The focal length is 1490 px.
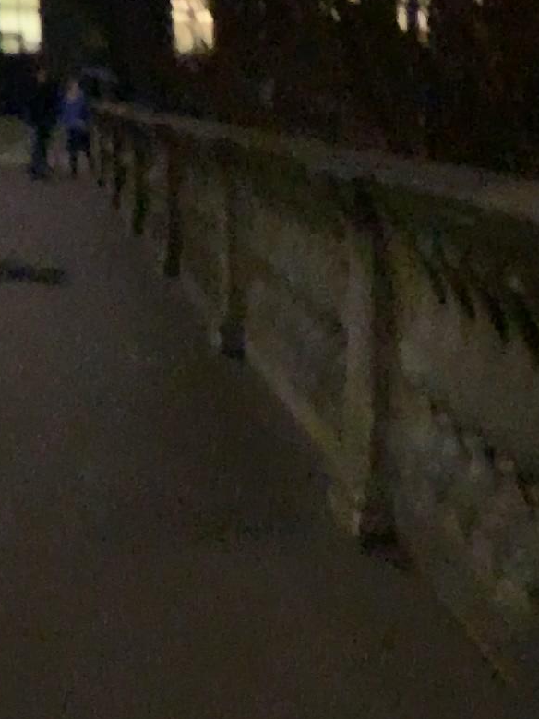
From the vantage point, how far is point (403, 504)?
13.5ft

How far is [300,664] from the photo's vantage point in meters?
3.46

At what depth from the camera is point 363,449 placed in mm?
4475

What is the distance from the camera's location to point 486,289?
3409 mm

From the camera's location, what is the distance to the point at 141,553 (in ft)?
14.1
